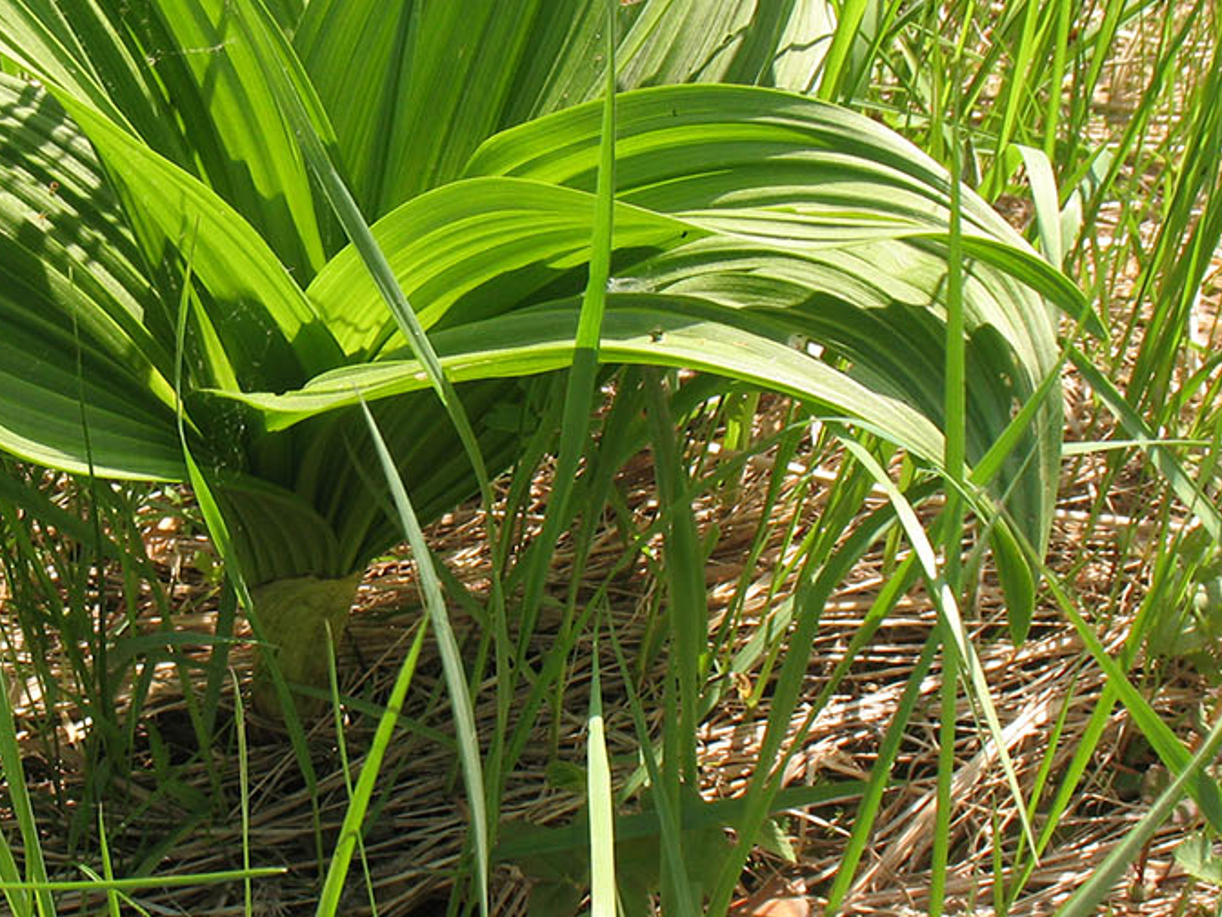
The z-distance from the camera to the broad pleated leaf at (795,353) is 0.623 m.
